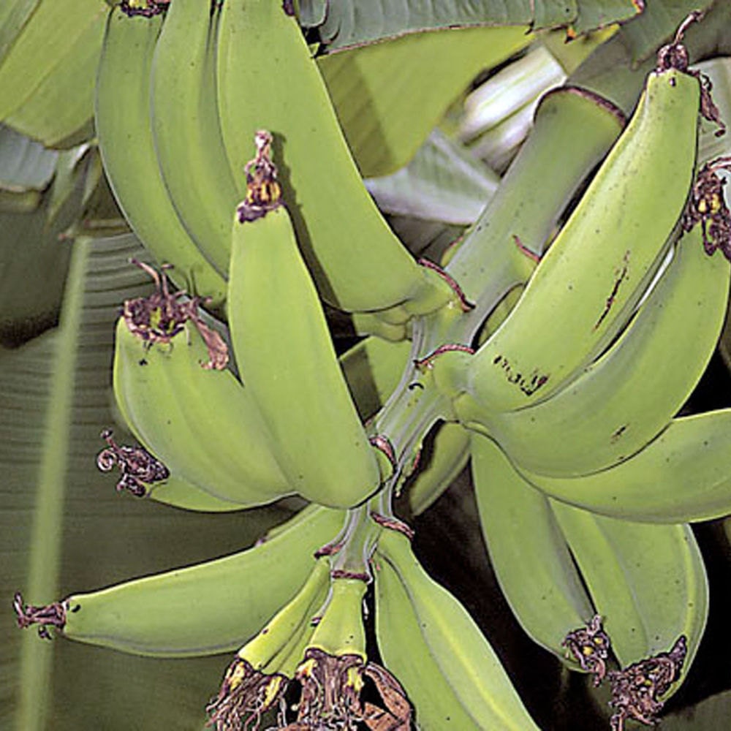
The physical length of the dried flower remnant on banana tip at (172,317) comes to roughly 67 millimetres.
The distance from the camera to the curved banana at (292,351) is 796 millimetres.
The curved banana at (292,351) is roughly 43 millimetres across.
Side to side, the width of the dried flower remnant on banana tip at (172,317) is about 30 millimetres.
The scene depth at the dark brown blemish on peel at (615,288) is 845 millimetres.
